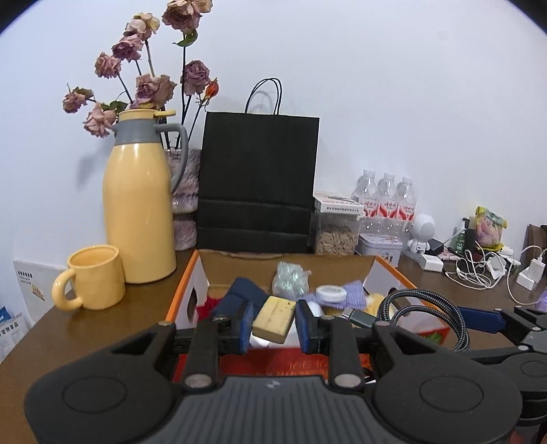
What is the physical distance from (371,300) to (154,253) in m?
0.37

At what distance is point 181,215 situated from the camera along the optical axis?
1.823ft

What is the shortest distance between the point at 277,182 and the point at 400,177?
1.245 ft

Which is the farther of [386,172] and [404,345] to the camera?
[386,172]

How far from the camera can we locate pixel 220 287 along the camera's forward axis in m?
0.43

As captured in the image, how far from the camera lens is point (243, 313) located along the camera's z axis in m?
0.12

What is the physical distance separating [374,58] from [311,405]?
78.9 cm

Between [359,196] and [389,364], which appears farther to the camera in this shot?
[359,196]

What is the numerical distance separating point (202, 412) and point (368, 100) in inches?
28.95

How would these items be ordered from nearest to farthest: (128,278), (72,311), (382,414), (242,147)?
(382,414)
(72,311)
(128,278)
(242,147)

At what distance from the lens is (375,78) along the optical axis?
0.55 metres

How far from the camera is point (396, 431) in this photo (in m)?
0.04

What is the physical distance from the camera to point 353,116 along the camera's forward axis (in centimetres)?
59.1

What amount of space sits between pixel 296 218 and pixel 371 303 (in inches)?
11.45

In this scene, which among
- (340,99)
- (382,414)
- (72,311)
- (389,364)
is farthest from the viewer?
(340,99)

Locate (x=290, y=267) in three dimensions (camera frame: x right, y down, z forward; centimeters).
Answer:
(2.5, 3.4, 40.3)

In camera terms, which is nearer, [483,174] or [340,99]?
[340,99]

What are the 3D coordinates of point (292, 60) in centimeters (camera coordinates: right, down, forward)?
(4.7, -48.6, 53.4)

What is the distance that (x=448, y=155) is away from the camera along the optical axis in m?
0.62

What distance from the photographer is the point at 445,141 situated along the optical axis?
1.999 ft

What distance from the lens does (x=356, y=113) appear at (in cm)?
58.8

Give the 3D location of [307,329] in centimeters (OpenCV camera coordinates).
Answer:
(1.5, 3.6, 10.6)

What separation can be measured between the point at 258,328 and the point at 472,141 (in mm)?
914
